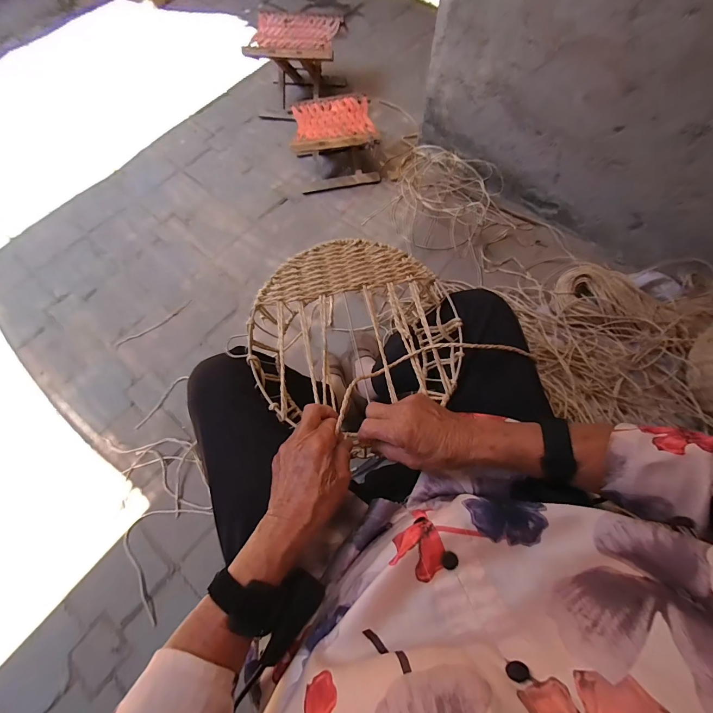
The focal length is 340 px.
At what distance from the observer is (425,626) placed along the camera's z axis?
0.791 feet

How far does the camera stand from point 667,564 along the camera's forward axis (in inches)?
8.73

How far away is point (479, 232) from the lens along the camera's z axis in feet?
3.622

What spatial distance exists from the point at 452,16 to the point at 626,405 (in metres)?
1.144

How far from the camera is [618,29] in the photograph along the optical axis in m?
0.730

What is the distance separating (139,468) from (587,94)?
1.480 metres

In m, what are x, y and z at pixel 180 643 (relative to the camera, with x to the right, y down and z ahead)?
(-0.133, 0.216, 0.254)

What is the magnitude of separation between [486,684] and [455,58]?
132.8cm

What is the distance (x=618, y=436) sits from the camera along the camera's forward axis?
0.983 ft

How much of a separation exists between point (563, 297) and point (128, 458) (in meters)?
1.269

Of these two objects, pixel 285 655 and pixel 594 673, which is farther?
pixel 285 655

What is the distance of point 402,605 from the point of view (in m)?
0.249

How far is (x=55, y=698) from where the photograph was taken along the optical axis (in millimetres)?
689

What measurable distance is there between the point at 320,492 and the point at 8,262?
1471mm

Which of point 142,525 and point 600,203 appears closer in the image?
point 142,525

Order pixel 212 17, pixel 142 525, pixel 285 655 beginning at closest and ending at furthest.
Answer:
pixel 285 655
pixel 142 525
pixel 212 17

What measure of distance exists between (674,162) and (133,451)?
5.184 ft

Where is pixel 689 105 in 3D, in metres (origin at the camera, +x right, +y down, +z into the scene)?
(0.765, -0.577, 0.775)

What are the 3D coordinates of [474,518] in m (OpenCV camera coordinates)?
(0.092, 0.126, 0.262)

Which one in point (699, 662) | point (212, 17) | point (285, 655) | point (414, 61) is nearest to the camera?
point (699, 662)

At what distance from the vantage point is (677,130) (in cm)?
82.1

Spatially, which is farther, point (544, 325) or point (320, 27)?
point (320, 27)

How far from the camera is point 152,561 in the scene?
0.771 meters
